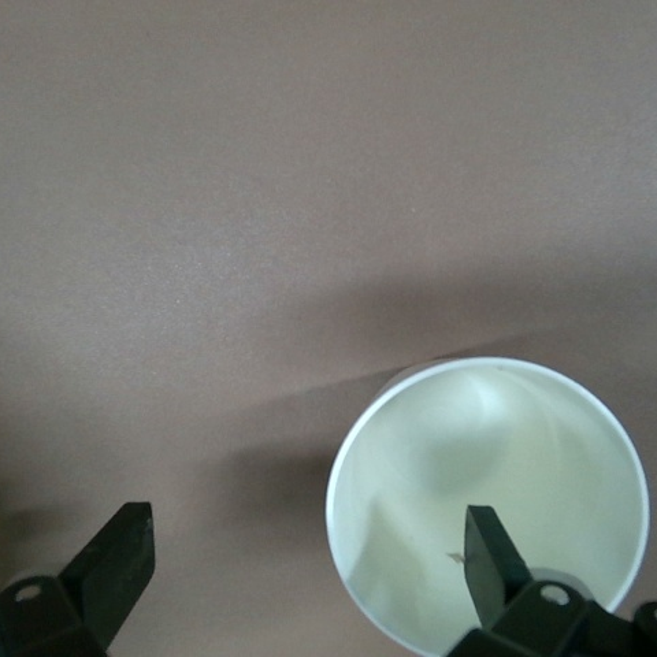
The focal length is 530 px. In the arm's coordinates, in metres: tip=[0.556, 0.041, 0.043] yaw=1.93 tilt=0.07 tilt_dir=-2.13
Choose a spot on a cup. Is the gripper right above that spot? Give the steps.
Cup: at (504, 434)
Spot straight below the gripper: (322, 484)
Error right in the image ~ 0.071 m
Error up in the image ~ 0.021 m
Image right, in the arm's axes = (cos(yaw), sin(yaw)) = (cos(1.93), sin(1.93)) = (-0.352, 0.936)
Image up, in the arm's axes = (-sin(yaw), cos(yaw)) = (-0.936, -0.352)
Move = error right * image right + error up * image up = 0.071 * (-0.352, 0.936) + 0.021 * (-0.936, -0.352) = (-0.045, 0.059) m
New position = tip + move = (0.556, 0.041) + (-0.045, 0.059) = (0.511, 0.100) m
Distance to move = sqrt((-0.045)**2 + 0.059**2) = 0.074 m
Lined up (within 0.02 m)? 0.074 >= 0.02, so no
